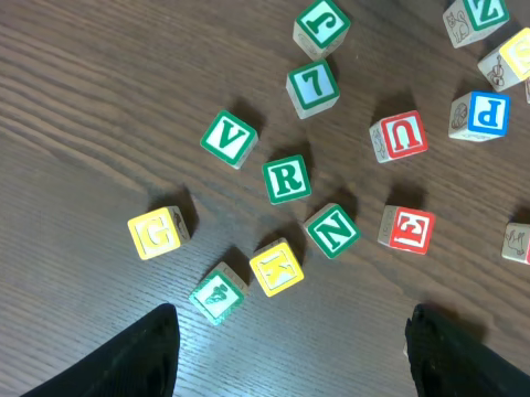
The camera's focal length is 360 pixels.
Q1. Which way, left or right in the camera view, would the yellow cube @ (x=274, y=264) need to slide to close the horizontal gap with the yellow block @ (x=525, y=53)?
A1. Right.

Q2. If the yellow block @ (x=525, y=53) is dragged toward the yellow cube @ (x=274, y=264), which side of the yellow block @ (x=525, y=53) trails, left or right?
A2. Right.

